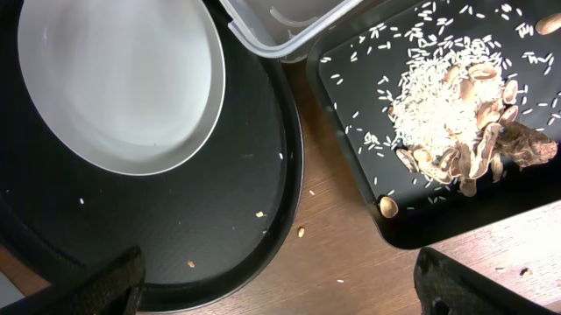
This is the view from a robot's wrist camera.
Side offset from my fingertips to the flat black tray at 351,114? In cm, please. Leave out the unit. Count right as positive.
+6.4
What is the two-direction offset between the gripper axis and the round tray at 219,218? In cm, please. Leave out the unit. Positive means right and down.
-6.2, +11.0
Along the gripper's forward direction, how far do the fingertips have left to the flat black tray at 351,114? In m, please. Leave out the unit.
0.172
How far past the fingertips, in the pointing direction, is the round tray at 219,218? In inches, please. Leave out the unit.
6.7
